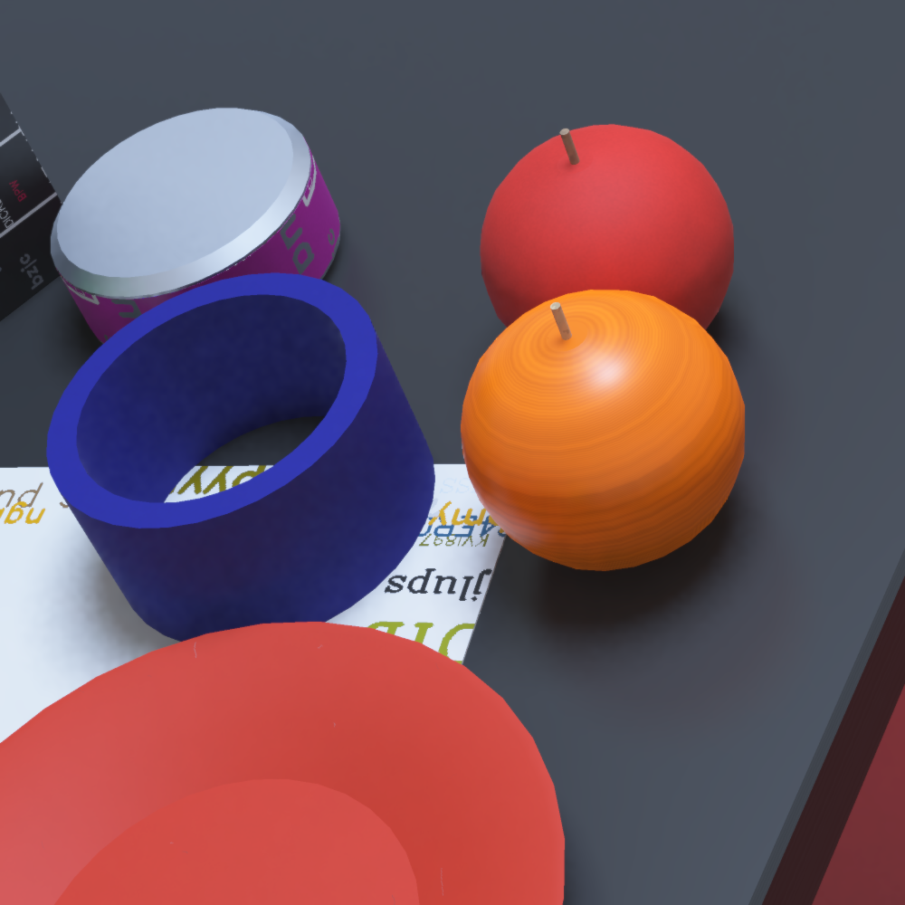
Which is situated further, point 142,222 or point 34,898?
point 142,222

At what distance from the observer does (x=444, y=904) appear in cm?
53.2

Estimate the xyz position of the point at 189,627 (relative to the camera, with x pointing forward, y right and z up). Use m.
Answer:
(0.619, -0.069, -0.046)

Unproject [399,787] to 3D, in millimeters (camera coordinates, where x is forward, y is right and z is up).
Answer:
(559, -13, -80)

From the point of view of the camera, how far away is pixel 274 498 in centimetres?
58.6

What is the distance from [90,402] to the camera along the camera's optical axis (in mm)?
635

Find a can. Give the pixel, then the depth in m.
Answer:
(192, 214), 0.702 m

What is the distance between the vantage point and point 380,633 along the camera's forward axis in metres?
0.582

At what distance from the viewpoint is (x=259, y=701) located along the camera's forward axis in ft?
1.927

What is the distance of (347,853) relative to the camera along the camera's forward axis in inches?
21.86

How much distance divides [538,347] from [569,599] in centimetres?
7.0

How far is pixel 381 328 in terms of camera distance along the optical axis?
694mm

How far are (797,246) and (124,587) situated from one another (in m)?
0.209

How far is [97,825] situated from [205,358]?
142 mm

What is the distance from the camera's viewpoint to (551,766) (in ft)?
1.839

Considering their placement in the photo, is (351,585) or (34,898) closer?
(34,898)

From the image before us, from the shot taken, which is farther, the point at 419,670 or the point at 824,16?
the point at 824,16

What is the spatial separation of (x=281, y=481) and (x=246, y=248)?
122mm
